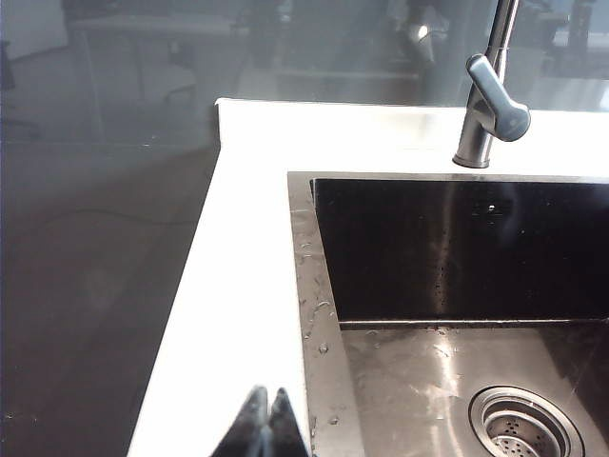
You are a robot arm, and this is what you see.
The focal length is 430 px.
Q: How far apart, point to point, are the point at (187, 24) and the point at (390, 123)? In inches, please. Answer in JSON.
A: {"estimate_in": 11.6}
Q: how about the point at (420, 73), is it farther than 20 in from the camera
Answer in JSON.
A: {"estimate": true}
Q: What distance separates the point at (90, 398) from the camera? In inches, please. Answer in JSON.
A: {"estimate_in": 32.0}
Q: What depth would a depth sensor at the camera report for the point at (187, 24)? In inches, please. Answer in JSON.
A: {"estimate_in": 21.5}
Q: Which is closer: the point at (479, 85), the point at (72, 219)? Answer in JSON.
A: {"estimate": "point at (479, 85)"}
